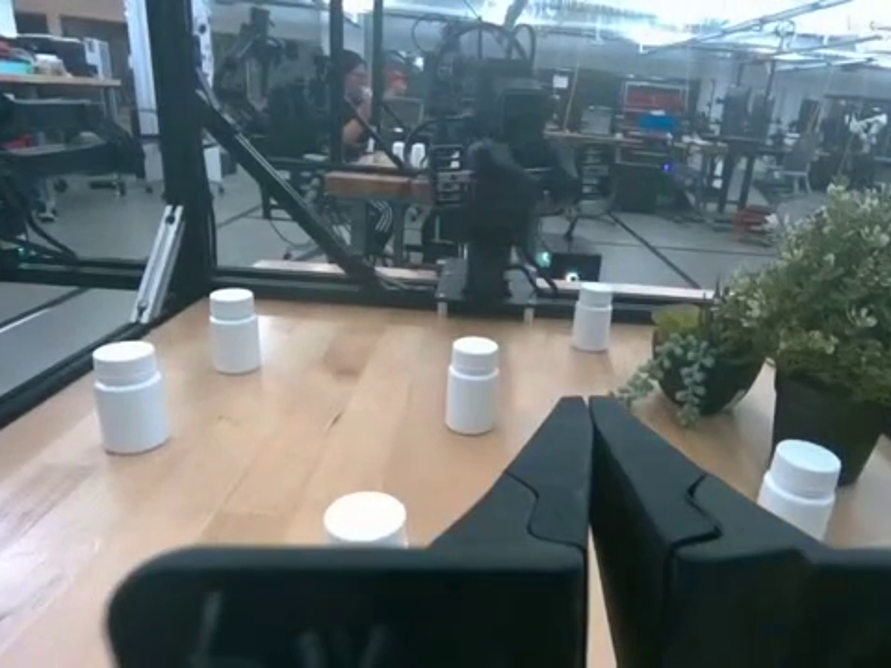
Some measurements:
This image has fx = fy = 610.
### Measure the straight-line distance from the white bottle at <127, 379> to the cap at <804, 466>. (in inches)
17

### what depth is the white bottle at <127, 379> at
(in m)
0.40

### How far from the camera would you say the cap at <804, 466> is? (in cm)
34

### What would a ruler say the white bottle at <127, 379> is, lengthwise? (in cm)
8

